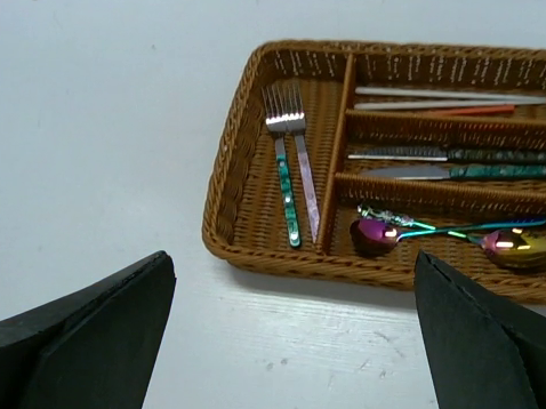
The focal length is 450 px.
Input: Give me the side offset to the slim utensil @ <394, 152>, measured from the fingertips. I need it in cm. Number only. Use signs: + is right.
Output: 10.3
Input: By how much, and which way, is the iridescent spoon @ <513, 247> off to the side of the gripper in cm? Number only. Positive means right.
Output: 20.7
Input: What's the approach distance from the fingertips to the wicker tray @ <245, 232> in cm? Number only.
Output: 22.2
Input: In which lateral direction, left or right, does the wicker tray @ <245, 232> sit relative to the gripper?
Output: left
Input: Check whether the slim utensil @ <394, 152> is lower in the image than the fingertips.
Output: no
